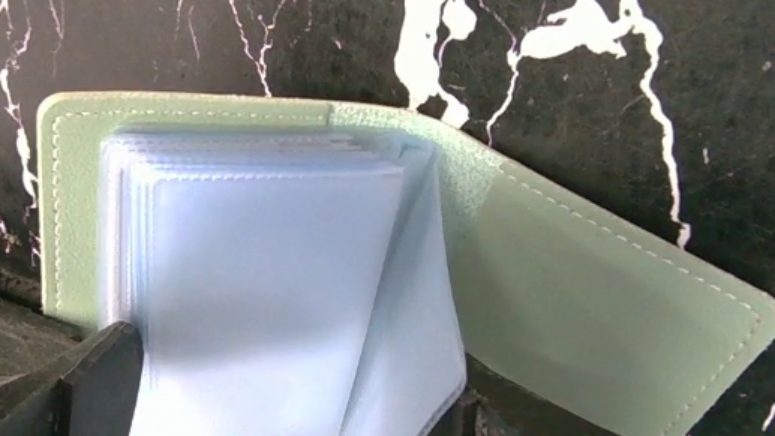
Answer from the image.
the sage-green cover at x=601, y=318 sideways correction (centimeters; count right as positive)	7.2
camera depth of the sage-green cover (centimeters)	13.8
